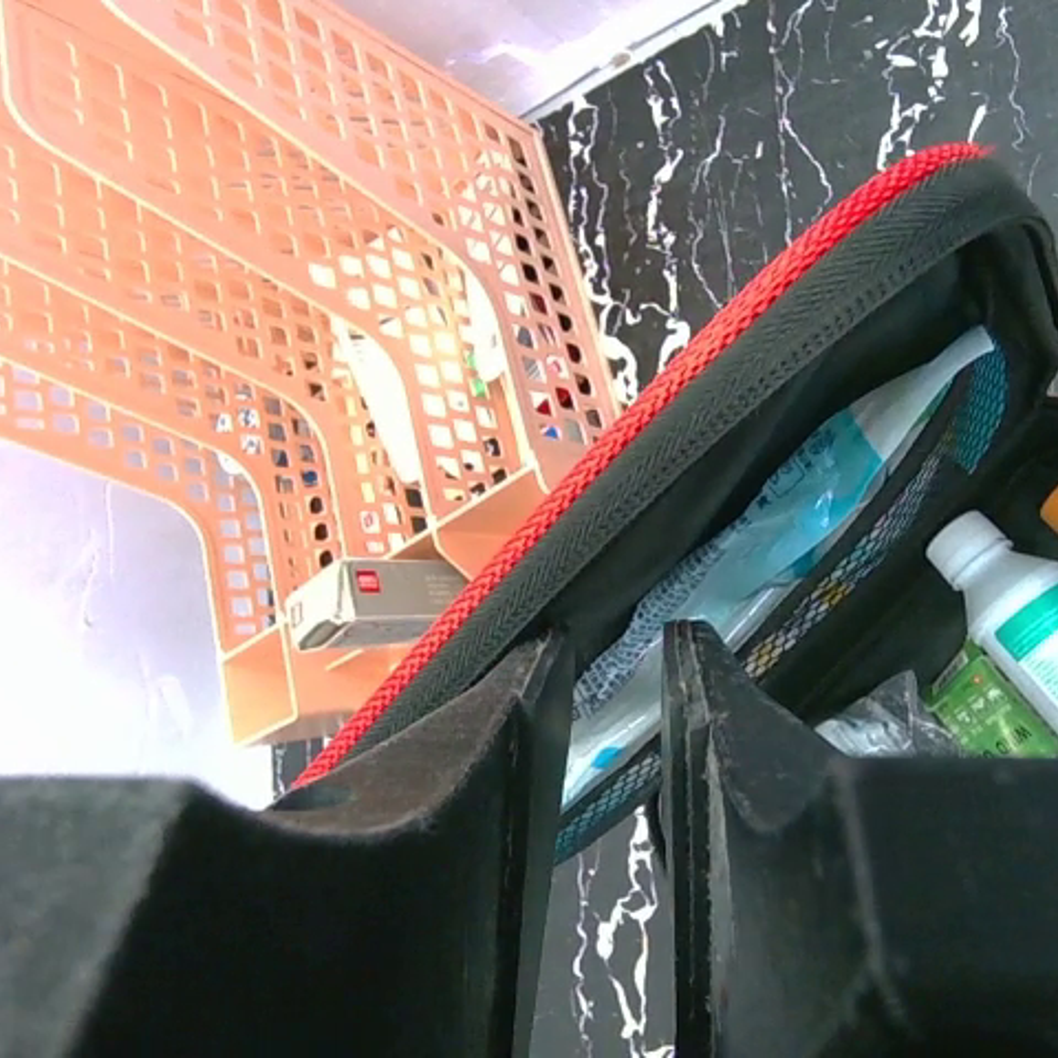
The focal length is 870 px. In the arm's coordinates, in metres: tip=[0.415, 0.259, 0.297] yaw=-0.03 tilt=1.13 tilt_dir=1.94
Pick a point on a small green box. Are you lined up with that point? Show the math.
Small green box: at (981, 710)
Spot straight below the gripper: (615, 634)
Offset right in the image ≈ -0.018 m (measured parallel to the ground, though from here the point appears right of the landing spot)
Offset up in the image ≈ -0.032 m
Image right, in the arm's axes = (cos(yaw), sin(yaw)) = (cos(-0.03), sin(-0.03)) = (1.000, -0.030)
Image up, in the arm's axes = (-sin(yaw), cos(yaw)) = (0.030, 1.000)
Move = offset right · image right + offset up · image up = -0.018 · (1.000, -0.030) + (-0.032) · (0.030, 1.000) = (-0.019, -0.031) m
Target = tip + move = (0.415, 0.259) + (-0.019, -0.031) = (0.396, 0.228) m
Length of the move = √((-0.019)² + (-0.031)²) = 0.036 m
Lined up (within 0.02 m)? 0.036 ≥ 0.02, so no
